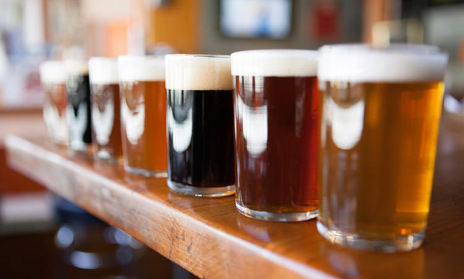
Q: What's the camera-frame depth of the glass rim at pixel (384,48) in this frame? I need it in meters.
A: Around 0.317 meters.
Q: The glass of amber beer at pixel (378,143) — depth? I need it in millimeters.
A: Around 322 millimeters.
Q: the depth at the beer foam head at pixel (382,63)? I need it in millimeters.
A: Around 315 millimeters.
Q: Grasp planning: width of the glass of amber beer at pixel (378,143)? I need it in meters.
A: Around 0.054 meters.
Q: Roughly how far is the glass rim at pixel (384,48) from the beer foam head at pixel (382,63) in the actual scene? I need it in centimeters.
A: Around 0.8 centimeters.
